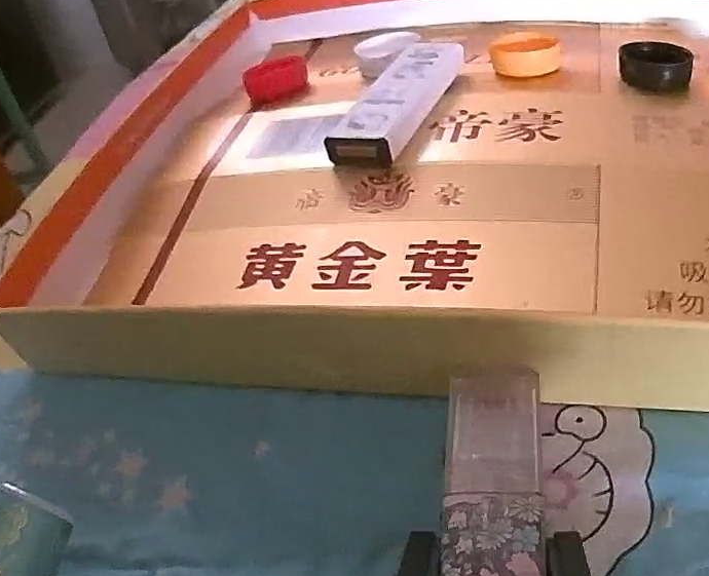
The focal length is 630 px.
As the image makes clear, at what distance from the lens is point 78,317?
0.17m

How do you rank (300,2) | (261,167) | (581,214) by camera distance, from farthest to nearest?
(300,2)
(261,167)
(581,214)

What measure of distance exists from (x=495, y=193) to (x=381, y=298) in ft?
0.17

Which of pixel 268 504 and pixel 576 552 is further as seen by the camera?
pixel 268 504

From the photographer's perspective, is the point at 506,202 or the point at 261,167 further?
the point at 261,167

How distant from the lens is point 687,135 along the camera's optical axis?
0.635 ft

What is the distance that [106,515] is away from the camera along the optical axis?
0.16 m

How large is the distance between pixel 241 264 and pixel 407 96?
84 mm

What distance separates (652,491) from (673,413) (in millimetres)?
21

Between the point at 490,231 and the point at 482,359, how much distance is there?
6.1 cm

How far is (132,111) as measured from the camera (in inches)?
10.10

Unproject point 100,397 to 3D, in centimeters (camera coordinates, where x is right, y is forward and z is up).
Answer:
(-8.1, 18.8, -3.1)

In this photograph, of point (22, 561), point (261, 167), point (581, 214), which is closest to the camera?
point (22, 561)

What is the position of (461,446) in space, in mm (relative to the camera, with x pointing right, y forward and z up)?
(21, 124, -32)

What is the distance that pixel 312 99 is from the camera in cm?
27.4

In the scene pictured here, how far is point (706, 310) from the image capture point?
14.8cm

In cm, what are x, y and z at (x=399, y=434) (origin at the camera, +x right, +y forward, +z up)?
(1.0, 14.9, -3.5)

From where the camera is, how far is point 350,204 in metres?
0.21

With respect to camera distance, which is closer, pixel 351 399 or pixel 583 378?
pixel 583 378

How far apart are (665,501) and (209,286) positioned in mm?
151

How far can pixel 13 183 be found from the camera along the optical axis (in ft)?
1.04

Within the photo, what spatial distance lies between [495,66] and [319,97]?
0.08 m

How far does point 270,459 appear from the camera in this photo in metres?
0.15
